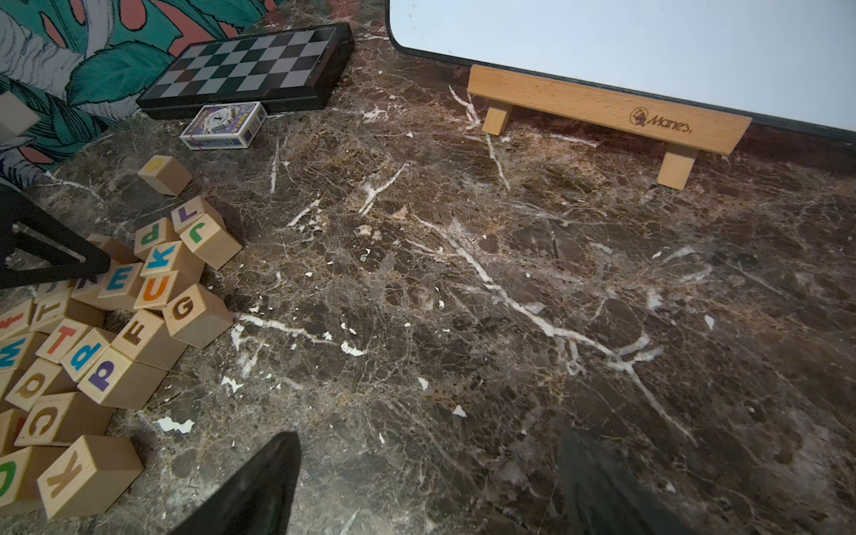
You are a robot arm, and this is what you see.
**Question:** To crop this photo so the letter block seen at x=197, y=316 stays in but the wooden easel is cut off, which side should I trim from, left or right?
**Answer:** right

**Question:** If the photo were rotated 180 degrees, would the wooden easel be to the right or left of the letter block seen at x=197, y=316?
**Answer:** left

